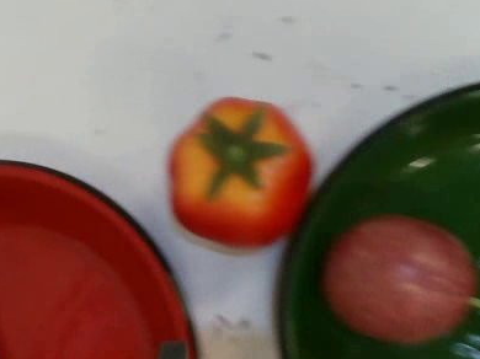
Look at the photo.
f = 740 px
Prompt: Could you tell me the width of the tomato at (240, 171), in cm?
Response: About 6.8cm.

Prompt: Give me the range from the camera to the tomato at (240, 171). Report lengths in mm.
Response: The tomato at (240, 171) sits about 345mm away.

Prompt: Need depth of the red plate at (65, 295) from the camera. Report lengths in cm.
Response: Looks like 40.6cm.

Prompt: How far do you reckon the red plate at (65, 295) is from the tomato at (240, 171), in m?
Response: Estimated: 0.128m.

